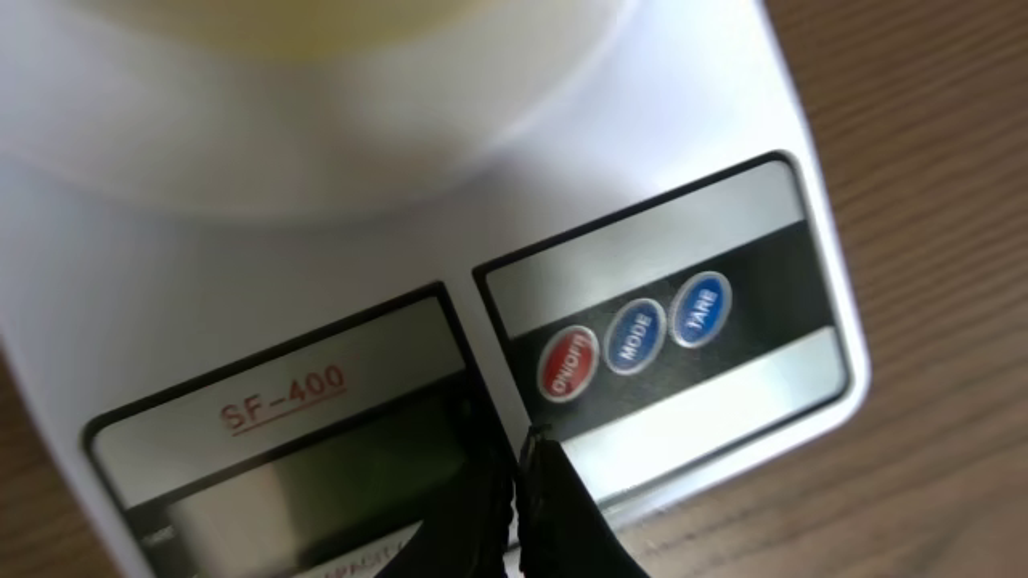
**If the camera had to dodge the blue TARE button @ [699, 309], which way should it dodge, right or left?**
left

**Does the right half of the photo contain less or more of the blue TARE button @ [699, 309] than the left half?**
more

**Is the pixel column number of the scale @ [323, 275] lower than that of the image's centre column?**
yes

